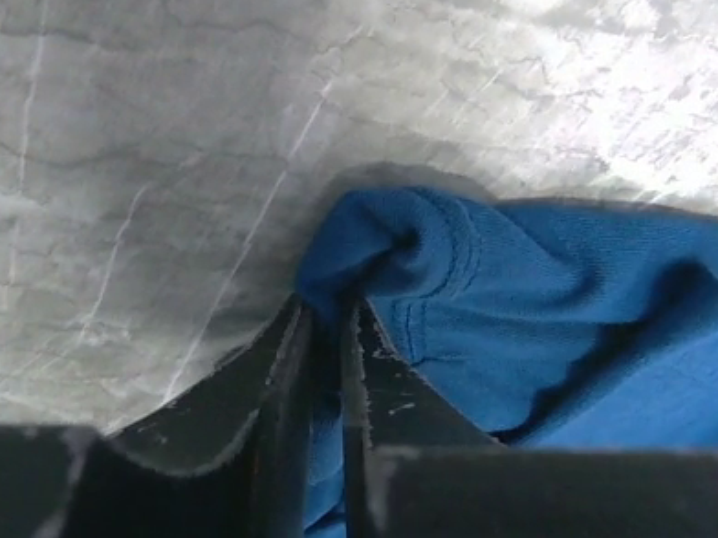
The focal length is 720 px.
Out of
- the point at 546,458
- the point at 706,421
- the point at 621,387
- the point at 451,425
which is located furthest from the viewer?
the point at 706,421

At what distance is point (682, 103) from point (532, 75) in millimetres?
42

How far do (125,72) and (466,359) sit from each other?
10.8 centimetres

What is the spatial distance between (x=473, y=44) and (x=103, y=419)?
109 mm

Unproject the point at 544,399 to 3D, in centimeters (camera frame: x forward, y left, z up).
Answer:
(19.8, -5.1, -3.5)

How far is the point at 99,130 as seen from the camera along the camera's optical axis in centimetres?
10.7

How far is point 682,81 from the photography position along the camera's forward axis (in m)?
0.144

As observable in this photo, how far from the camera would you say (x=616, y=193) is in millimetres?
163

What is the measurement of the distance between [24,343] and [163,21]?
0.068m

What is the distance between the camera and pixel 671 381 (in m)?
0.214

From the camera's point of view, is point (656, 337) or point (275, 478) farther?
point (656, 337)

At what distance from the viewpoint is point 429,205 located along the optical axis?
0.450 feet

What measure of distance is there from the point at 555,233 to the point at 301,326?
66mm

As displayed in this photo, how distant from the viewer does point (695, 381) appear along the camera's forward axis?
221 millimetres

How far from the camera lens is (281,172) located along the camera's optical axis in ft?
0.410

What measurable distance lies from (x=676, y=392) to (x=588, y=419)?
35 millimetres

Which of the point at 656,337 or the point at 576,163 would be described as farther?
the point at 656,337

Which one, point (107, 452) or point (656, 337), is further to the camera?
point (656, 337)

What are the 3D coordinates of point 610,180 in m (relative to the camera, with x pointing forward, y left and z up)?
(0.159, -0.056, 0.020)

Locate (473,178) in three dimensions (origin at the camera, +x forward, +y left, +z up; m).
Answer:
(0.143, -0.023, 0.018)

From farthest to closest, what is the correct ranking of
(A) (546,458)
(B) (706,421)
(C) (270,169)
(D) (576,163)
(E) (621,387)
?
(B) (706,421) > (E) (621,387) > (D) (576,163) > (C) (270,169) > (A) (546,458)

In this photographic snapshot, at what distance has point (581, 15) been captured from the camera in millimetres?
123

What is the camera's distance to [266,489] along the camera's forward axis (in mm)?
80
